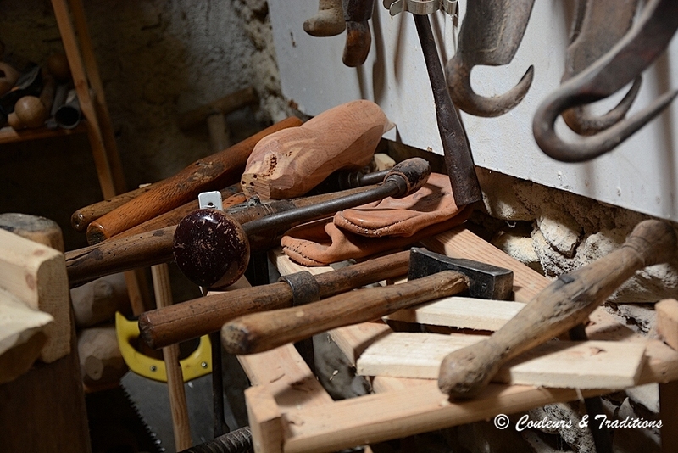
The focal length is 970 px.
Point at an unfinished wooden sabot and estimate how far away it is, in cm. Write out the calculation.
Pixel: (313, 151)
Endpoints: (242, 187), (385, 115)
Span in pixels = √((385 - 242)² + (187 - 115)²) = 160 px
Actual span ≈ 19.5 cm
Depth = focal length · actual span / span in pixels = 970 · 19.5 / 160 = 118.2 cm
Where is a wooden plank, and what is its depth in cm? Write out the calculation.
Pixel: (519, 370)
Endpoints: (362, 355), (641, 365)
Span in pixels = √((641 - 362)² + (365 - 355)²) = 279 px
Actual span ≈ 23.1 cm
Depth = focal length · actual span / span in pixels = 970 · 23.1 / 279 = 80.3 cm
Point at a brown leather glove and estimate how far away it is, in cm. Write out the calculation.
Pixel: (350, 243)
Endpoints: (282, 248), (470, 213)
Span in pixels = √((470 - 282)² + (248 - 213)²) = 191 px
Actual span ≈ 21.2 cm
Depth = focal length · actual span / span in pixels = 970 · 21.2 / 191 = 107.7 cm
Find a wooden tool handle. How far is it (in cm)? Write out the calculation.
Pixel: (256, 301)
Endpoints: (141, 332), (408, 260)
Span in pixels = √((408 - 141)² + (332 - 260)²) = 277 px
Actual span ≈ 25.4 cm
Depth = focal length · actual span / span in pixels = 970 · 25.4 / 277 = 88.9 cm
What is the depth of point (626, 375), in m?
0.766
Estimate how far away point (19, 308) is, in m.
0.807
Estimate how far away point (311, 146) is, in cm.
118.2
